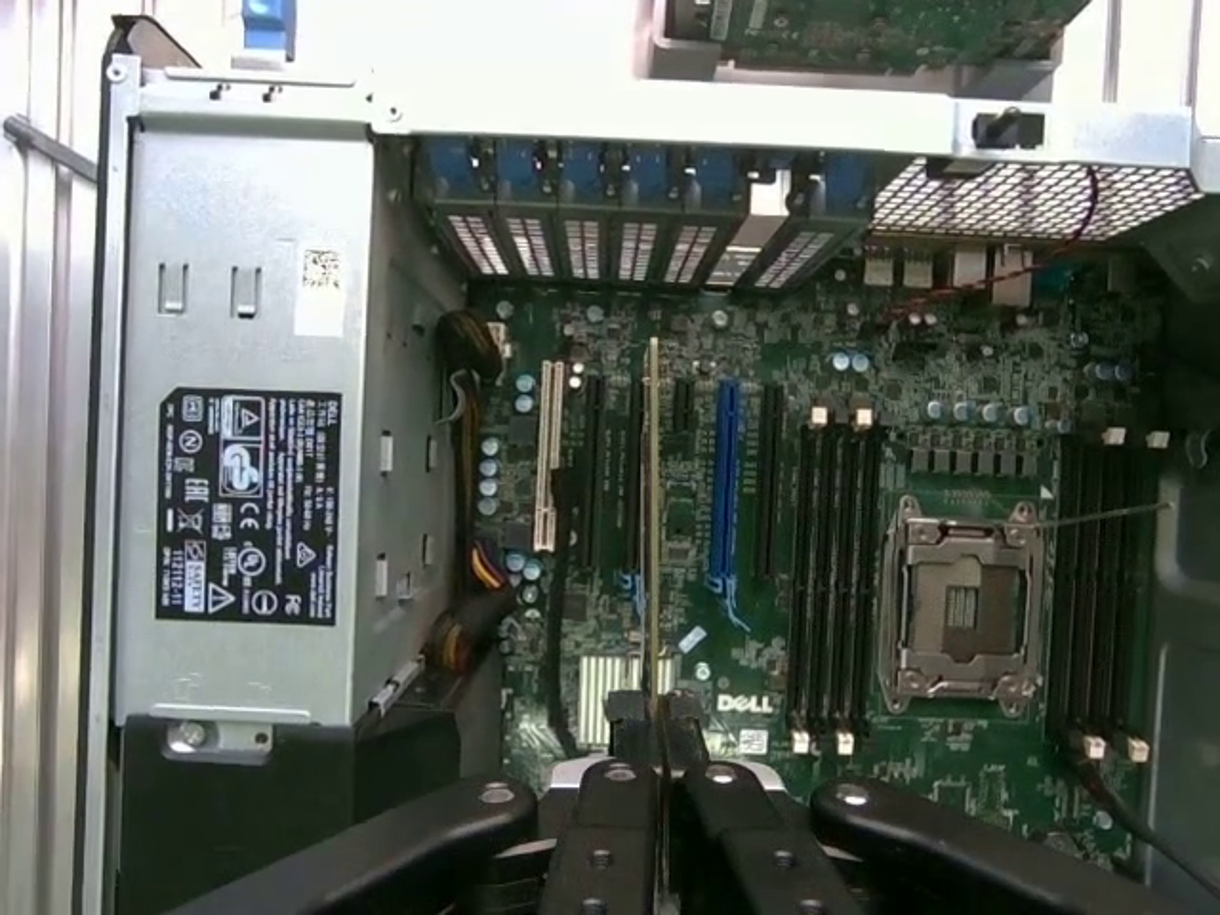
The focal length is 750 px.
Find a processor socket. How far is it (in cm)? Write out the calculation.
Position in the image: (959, 630)
Opposite edges: (958, 698), (964, 519)
Apparent span = √((964 - 958)² + (698 - 519)²) = 179 px
Real span ≈ 8.4 cm
Distance from the camera = focal length × real span / apparent span = 750 × 8.4 / 179 = 35.2 cm
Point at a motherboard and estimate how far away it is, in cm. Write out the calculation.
Position in the image: (904, 475)
Opposite edges: (478, 529), (1145, 563)
Apparent span = √((1145 - 478)² + (563 - 529)²) = 668 px
Real span ≈ 31.6 cm
Distance from the camera = focal length × real span / apparent span = 750 × 31.6 / 668 = 35.5 cm
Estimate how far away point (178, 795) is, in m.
0.205
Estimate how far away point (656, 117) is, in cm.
20.0
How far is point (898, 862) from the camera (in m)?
0.089
